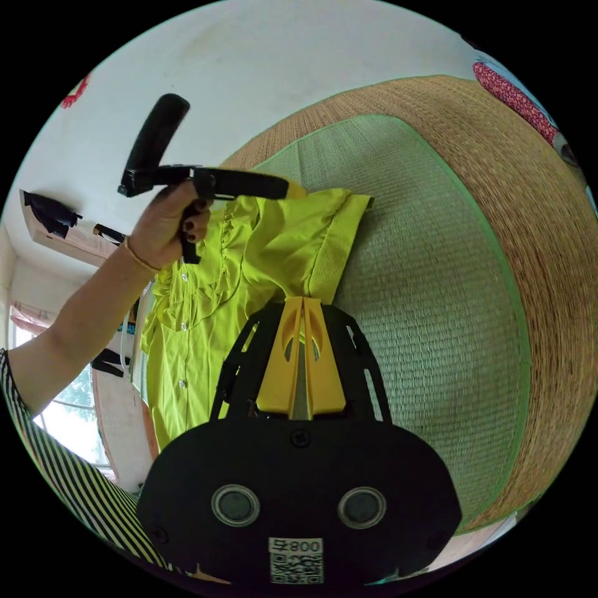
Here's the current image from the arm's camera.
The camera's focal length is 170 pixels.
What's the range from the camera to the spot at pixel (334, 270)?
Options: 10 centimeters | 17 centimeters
17 centimeters
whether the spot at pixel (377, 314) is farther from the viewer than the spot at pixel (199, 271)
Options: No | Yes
No
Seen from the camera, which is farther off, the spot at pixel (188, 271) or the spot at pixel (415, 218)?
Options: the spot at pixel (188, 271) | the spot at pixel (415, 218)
the spot at pixel (188, 271)
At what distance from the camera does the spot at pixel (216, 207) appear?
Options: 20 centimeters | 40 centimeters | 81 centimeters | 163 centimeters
40 centimeters
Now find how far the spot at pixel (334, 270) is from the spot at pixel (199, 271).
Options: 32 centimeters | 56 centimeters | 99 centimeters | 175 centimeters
32 centimeters
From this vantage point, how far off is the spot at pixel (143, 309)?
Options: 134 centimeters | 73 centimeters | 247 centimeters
73 centimeters
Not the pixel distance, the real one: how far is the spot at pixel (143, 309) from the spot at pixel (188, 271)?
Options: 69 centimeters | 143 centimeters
69 centimeters
